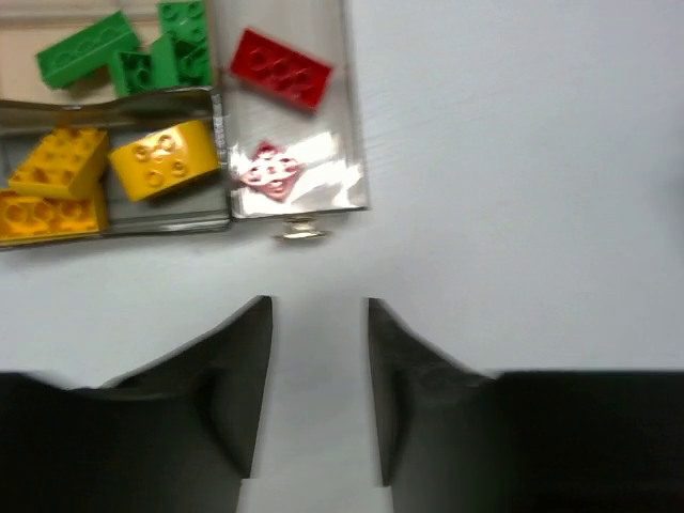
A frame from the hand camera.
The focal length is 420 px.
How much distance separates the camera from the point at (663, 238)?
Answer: 35.0 cm.
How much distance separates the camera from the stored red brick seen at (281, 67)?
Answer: 28.2 cm.
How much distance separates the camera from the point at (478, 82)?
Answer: 32.1 cm.
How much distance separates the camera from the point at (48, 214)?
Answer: 26.6 cm.
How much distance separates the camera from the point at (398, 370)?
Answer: 8.3 cm.
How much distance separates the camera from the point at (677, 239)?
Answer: 35.1 cm.
